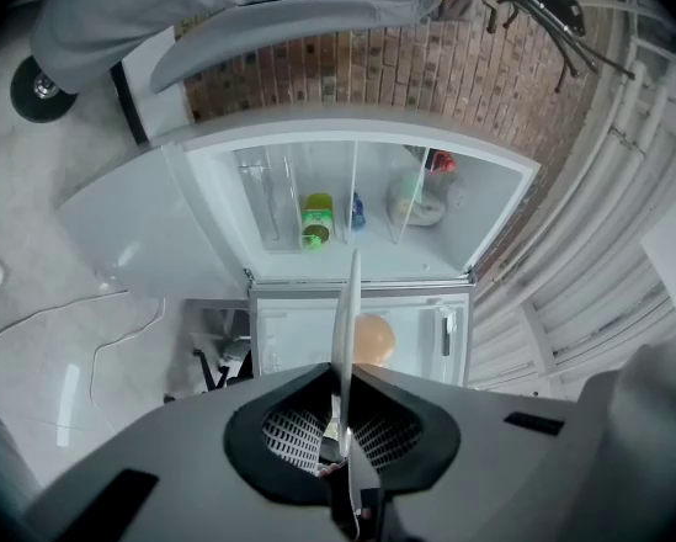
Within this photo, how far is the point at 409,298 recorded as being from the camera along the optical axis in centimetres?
58.2

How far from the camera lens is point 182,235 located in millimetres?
362

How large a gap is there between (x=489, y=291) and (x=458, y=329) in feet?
4.723

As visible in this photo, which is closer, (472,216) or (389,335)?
(389,335)

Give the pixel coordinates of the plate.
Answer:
(347,303)

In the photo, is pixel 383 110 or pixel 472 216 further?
pixel 472 216

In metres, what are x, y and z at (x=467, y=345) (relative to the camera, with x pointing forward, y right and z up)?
(0.578, 0.478, -0.275)

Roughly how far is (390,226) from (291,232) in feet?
1.385

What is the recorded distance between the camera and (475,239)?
1.755 ft

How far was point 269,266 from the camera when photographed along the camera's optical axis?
65.0 centimetres

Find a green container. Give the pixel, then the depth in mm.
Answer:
(315, 222), 620 mm

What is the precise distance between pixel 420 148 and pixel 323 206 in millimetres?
396

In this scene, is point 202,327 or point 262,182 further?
point 202,327

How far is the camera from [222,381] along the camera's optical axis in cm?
112.1

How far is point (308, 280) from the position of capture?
0.619 m

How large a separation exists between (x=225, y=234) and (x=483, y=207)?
2.516ft

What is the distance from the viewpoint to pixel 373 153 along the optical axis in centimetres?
68.3

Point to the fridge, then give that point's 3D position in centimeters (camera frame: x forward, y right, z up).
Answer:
[371,175], at (76.2, 14.6, 42.1)

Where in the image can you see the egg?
(373, 338)

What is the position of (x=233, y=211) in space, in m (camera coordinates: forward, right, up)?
(0.422, -0.263, 0.151)

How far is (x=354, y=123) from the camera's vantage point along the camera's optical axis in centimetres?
27.4
